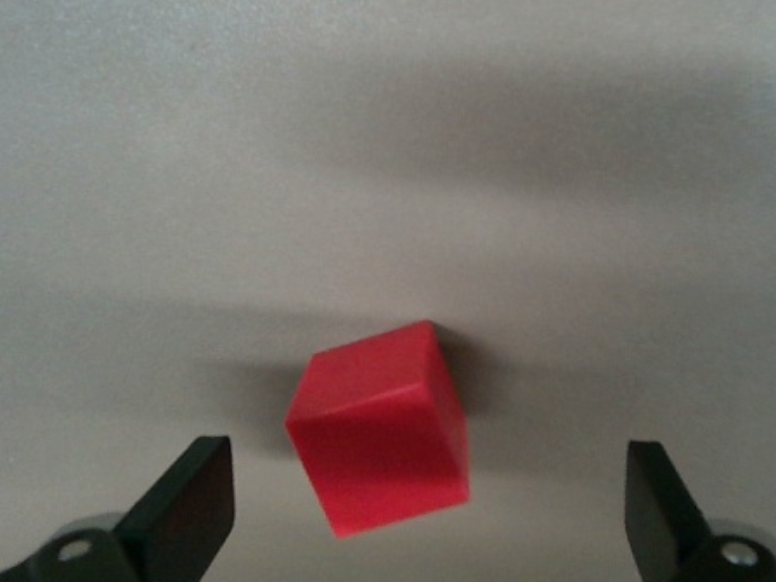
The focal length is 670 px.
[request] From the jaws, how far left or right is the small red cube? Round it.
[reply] 0.01 m left.
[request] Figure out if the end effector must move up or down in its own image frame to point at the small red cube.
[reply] It has to go up to point at the small red cube.
